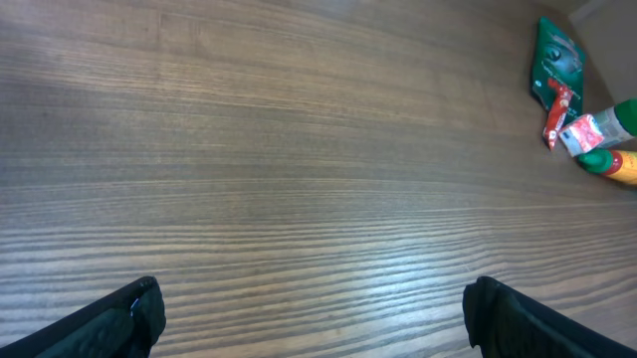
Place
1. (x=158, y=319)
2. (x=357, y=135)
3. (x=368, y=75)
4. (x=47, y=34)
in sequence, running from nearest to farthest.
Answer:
(x=158, y=319), (x=47, y=34), (x=357, y=135), (x=368, y=75)

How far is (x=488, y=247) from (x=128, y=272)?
383 mm

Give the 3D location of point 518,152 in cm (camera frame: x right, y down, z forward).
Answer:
(30.7, -4.2, 49.7)

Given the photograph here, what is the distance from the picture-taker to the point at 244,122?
12.63 inches

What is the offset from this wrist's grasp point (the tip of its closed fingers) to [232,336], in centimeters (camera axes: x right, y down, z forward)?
(-6.7, 8.7, 15.2)

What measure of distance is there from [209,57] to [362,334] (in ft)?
1.016

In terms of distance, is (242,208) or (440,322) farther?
(440,322)

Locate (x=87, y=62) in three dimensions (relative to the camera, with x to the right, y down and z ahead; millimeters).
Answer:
(-203, -102, 278)

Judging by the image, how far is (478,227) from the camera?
0.401 metres

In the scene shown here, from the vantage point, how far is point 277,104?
34.4 cm

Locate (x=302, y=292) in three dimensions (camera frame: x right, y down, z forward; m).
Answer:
(-0.016, 0.099, 0.282)

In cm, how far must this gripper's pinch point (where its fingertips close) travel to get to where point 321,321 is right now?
20.5

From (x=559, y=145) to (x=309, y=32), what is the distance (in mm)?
475

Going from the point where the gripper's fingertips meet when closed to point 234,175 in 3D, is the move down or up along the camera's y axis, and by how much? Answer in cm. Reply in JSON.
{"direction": "up", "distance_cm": 3.7}

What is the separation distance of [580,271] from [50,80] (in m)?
0.656

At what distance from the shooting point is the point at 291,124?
34.2 cm

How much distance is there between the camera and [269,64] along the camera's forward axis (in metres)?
0.360

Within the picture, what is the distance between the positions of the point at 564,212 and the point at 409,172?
294 millimetres

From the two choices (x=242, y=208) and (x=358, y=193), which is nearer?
(x=242, y=208)

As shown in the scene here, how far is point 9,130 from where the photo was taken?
236mm

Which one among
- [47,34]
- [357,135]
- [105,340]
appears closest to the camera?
[105,340]

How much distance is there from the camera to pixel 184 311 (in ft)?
0.789

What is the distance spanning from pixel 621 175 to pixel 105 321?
0.733 meters

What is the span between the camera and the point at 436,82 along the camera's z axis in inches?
18.80

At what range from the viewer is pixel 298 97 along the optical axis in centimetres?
35.9

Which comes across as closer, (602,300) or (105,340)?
(105,340)

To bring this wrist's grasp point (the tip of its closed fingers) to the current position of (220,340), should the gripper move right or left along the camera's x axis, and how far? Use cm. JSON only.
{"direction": "left", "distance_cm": 7.5}
